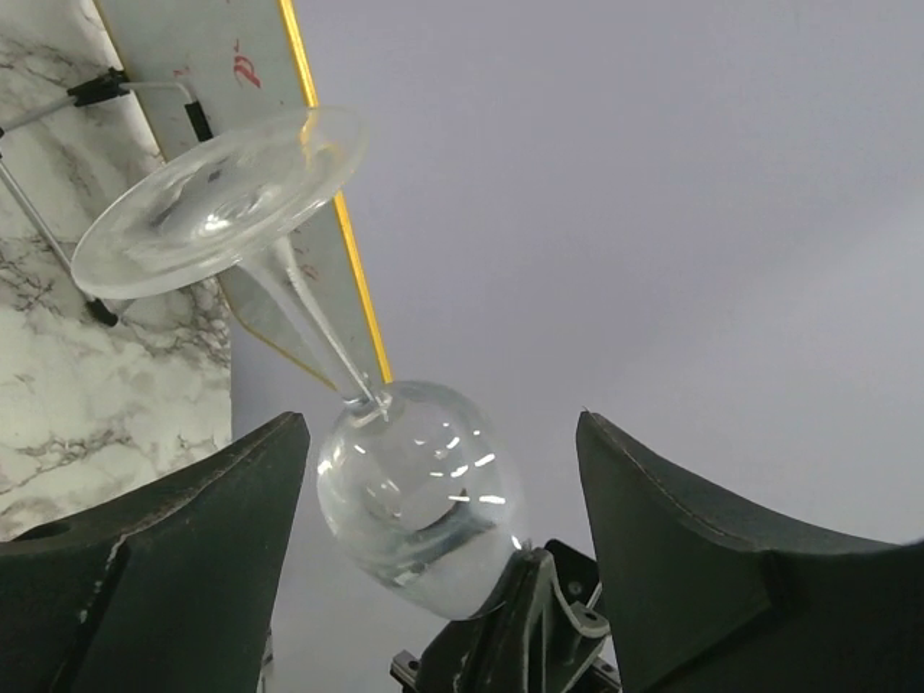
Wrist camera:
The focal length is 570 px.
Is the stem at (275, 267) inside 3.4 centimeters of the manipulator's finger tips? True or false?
False.
